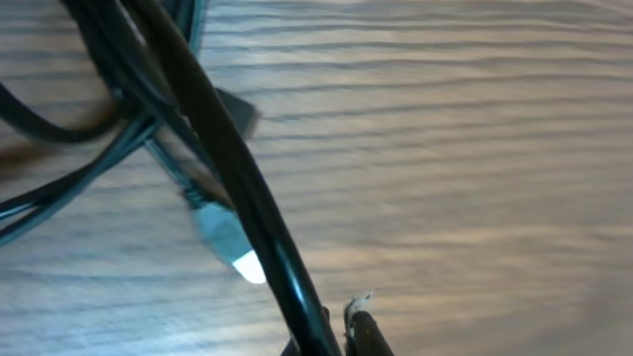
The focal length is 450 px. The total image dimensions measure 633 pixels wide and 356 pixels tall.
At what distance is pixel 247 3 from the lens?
159 millimetres

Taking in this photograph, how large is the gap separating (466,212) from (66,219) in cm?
17.2

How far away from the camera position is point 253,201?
7.0cm

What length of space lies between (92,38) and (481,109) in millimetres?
163

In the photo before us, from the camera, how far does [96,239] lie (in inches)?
6.34

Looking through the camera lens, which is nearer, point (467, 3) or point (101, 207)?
point (101, 207)

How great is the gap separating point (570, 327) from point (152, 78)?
0.289 meters

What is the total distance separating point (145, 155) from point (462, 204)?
0.146 meters

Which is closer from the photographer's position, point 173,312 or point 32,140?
point 32,140

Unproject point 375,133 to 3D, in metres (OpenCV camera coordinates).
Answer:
(0.026, -0.019, 0.192)

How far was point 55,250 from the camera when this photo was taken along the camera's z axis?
0.157 metres

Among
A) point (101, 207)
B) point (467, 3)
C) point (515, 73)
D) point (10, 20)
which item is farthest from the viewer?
point (515, 73)

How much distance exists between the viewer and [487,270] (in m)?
0.240

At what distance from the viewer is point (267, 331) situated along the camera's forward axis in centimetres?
19.7

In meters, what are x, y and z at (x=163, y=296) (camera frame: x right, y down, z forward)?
(-0.057, 0.045, 0.175)

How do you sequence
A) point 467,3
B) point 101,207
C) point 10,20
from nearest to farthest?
point 10,20 < point 101,207 < point 467,3

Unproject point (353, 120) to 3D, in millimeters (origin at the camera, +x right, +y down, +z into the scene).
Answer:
(16, -24, 186)

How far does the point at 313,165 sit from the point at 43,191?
9.3 centimetres

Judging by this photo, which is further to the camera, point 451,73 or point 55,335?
point 451,73

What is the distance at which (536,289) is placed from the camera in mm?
260

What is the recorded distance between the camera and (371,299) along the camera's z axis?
0.214m

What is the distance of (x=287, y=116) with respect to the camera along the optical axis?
0.175m

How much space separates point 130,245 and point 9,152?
0.047 m
